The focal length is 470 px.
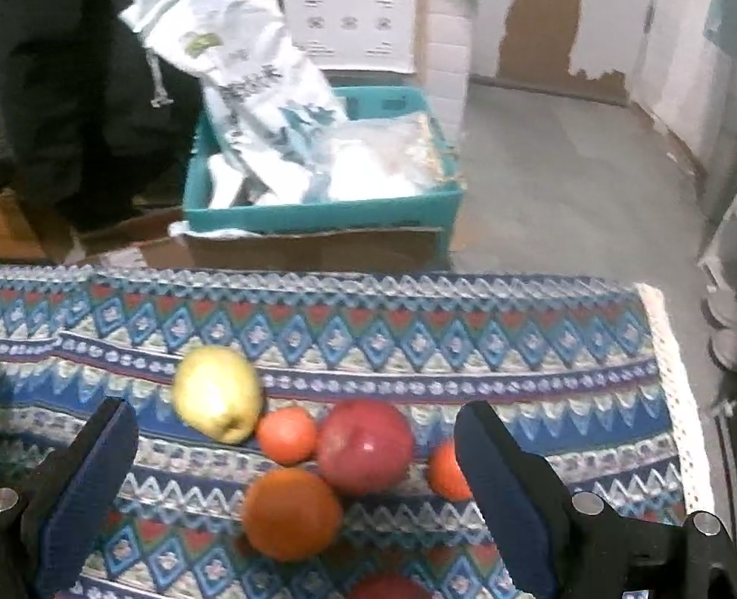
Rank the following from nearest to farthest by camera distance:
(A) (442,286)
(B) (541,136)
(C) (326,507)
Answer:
(C) (326,507) → (A) (442,286) → (B) (541,136)

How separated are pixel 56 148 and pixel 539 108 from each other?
1471 millimetres

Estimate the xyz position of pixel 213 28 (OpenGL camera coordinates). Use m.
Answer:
(-0.183, 0.341, -0.492)

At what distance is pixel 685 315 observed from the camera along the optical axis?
92.6cm

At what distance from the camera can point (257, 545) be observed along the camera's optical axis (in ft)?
0.891

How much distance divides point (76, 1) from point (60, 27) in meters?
0.042

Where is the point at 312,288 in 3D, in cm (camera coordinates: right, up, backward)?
(-5.1, 1.0, -41.9)

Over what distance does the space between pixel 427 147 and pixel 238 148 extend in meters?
0.247

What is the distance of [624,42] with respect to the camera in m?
1.350

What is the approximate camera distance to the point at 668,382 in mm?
368

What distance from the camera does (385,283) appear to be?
0.428 m

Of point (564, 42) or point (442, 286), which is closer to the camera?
point (442, 286)

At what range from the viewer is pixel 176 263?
2.520 feet

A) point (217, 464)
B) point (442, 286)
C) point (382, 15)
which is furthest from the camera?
point (382, 15)

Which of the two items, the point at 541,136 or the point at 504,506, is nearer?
the point at 504,506

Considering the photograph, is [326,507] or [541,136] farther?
[541,136]

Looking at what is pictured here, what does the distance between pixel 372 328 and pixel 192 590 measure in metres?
0.263

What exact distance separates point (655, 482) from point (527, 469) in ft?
1.102

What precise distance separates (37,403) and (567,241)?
107.7 centimetres

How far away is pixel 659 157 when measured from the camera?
1334 millimetres

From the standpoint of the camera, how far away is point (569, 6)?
1273 mm

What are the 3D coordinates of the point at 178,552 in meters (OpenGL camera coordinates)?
(-0.133, -0.189, -0.287)

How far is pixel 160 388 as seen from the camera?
1.202 feet
